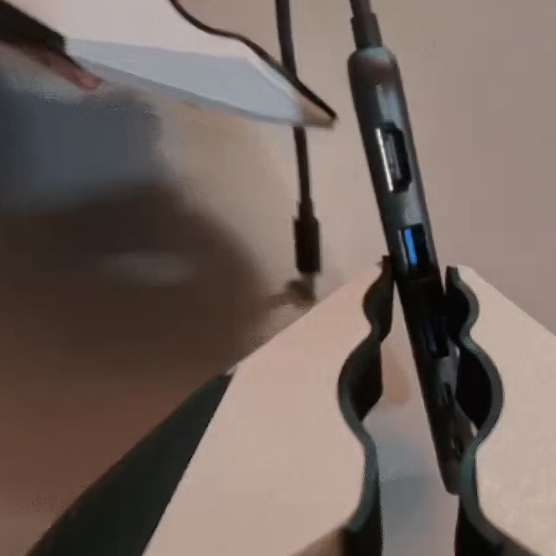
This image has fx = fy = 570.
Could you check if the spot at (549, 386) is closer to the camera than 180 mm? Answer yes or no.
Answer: yes
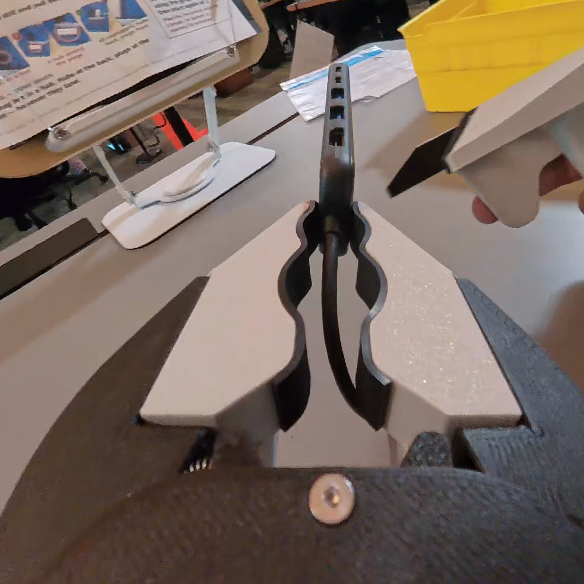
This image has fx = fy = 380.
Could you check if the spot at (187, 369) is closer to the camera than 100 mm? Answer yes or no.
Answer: yes
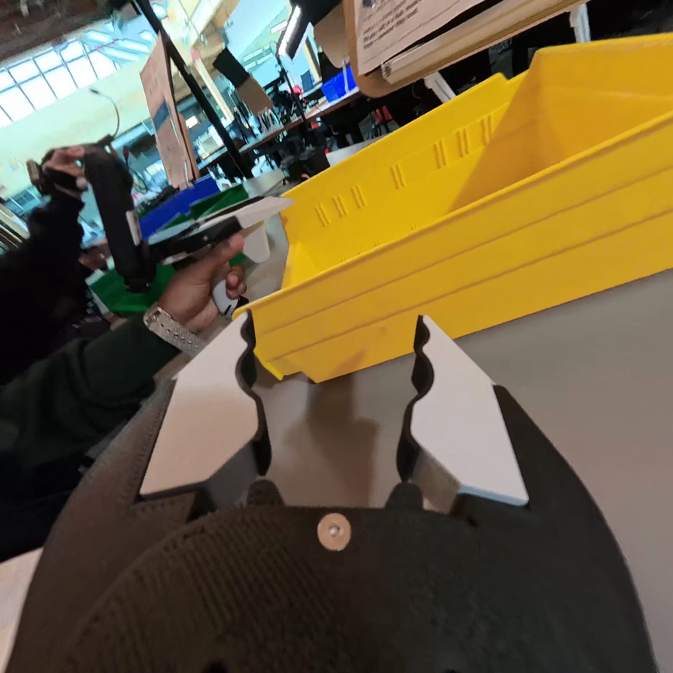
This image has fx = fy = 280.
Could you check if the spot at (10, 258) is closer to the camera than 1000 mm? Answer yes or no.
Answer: yes
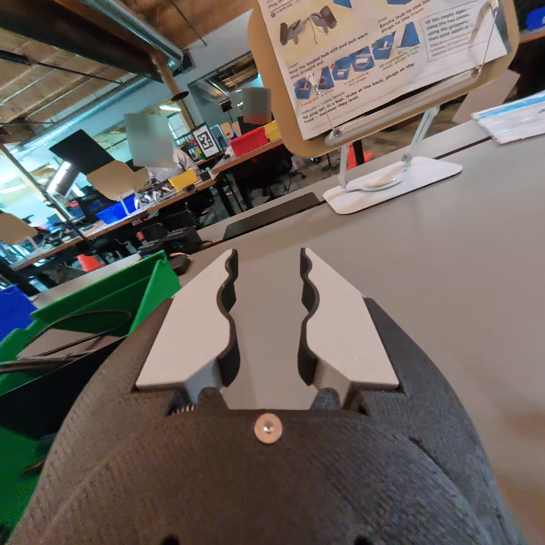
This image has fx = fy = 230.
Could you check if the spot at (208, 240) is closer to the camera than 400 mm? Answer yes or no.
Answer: no
